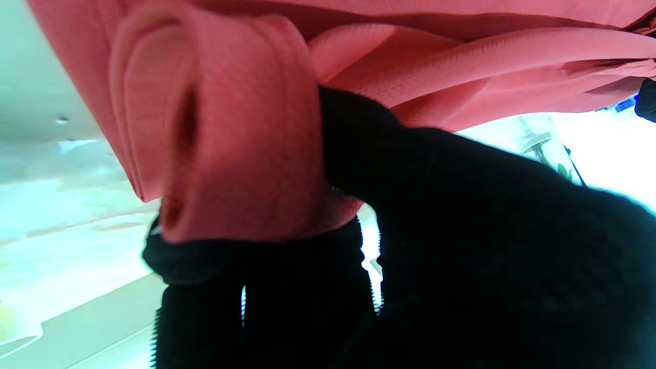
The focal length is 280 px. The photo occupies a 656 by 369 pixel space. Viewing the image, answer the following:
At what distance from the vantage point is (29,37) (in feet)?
0.26

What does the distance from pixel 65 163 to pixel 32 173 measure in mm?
16

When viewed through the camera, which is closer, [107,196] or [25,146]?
[25,146]

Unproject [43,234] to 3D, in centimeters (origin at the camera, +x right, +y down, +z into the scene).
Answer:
(-22.0, 3.9, 21.1)

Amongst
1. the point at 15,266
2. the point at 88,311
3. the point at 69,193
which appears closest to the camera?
the point at 69,193

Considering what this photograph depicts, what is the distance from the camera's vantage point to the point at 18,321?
1.023 feet

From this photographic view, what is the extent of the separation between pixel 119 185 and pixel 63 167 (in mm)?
41

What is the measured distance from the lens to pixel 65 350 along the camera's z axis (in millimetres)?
311

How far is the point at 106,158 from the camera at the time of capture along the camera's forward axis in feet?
0.49

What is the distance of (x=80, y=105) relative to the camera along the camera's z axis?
0.356 feet

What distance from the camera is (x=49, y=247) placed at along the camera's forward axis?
240 millimetres

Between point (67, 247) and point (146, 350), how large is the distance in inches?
6.81

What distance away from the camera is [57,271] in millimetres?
311

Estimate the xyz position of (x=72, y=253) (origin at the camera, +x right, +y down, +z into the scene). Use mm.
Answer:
(-259, 70, 277)

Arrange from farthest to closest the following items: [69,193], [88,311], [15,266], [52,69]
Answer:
1. [88,311]
2. [15,266]
3. [69,193]
4. [52,69]

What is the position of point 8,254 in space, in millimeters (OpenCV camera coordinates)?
(-261, 57, 221)

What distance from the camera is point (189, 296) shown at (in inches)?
3.30

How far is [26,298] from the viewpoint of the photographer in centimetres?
32.8

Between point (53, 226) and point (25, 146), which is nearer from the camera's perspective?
point (25, 146)

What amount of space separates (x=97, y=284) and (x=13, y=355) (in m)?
0.10

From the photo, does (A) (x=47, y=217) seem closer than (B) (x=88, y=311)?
Yes

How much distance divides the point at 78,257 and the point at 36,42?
30.6 cm

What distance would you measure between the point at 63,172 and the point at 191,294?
124 mm
